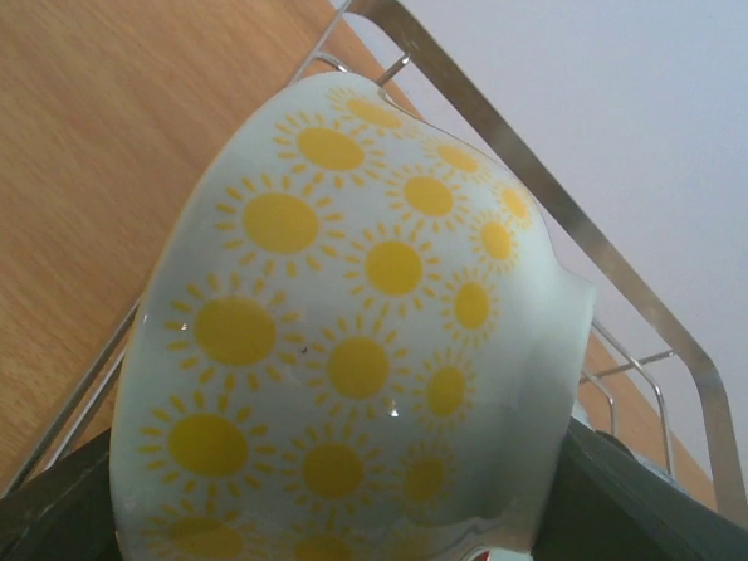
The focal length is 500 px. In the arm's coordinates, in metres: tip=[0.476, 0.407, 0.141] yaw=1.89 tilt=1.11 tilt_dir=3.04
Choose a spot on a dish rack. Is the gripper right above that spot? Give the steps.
Dish rack: pixel (57, 438)
Where the gripper would land: (345, 430)
Gap right in the image ≈ -0.029 m
Gap up in the image ≈ 0.010 m
Image right, in the arm's axes = (cos(yaw), sin(yaw)) = (cos(1.89), sin(1.89)) = (-0.314, 0.949)
Image up, in the arm's axes = (-sin(yaw), cos(yaw)) = (-0.949, -0.314)
Move = gap right · image right + gap up · image up = -0.029 · (-0.314, 0.949) + 0.010 · (-0.949, -0.314) = (0.000, -0.031) m
New position = tip + move = (0.476, 0.407) + (0.000, -0.031) = (0.476, 0.376) m
Length of the move = √(0.000² + (-0.031)²) = 0.031 m
Lined up (within 0.02 m)? 0.031 ≥ 0.02, so no
